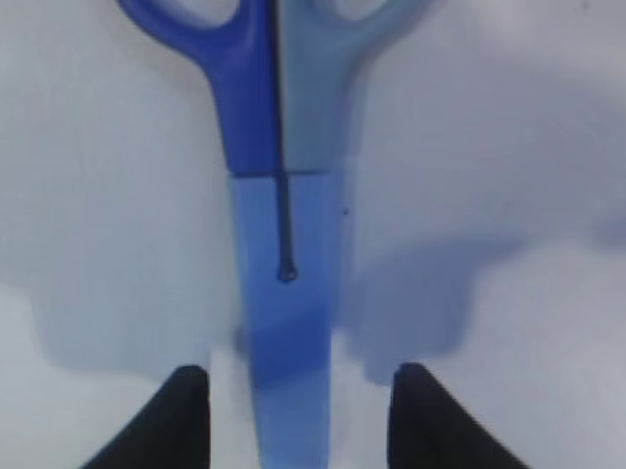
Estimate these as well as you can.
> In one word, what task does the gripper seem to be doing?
Grasping
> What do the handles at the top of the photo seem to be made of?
They seem to be made of plastic.
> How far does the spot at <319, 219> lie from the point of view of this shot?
I'd say 11.8 cm.
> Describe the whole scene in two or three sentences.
A pair of blue scissors lies on a pale surface, with part of the handle loops cut off at the top of the view. The blade end is a lighter blue, and soft shadows fall on both sides. Two dark gripper fingers reach in from the bottom edge.
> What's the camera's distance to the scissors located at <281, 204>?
I'd say 11.5 cm.
